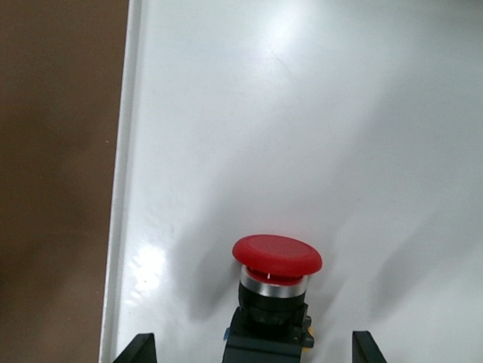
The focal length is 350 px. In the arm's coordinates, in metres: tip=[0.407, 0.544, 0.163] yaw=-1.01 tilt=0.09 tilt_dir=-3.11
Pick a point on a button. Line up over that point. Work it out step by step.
Button: at (267, 306)
Where the gripper would land: (259, 305)
Error right in the image ≈ 0.004 m
Error up in the image ≈ 0.000 m
Image right, in the arm's axes = (cos(yaw), sin(yaw)) = (cos(-1.01), sin(-1.01)) = (0.532, -0.847)
Image up, in the arm's axes = (-sin(yaw), cos(yaw)) = (0.847, 0.532)
Move = error right × image right + error up × image up = 0.004 × (0.532, -0.847) + 0.000 × (0.847, 0.532) = (0.002, -0.003) m
Goal = tip + move = (0.407, 0.544) + (0.002, -0.003) = (0.409, 0.541) m
Distance to move = √(0.002² + (-0.003)²) = 0.004 m
Lined up already (within 0.02 m)? 0.004 < 0.02, so yes
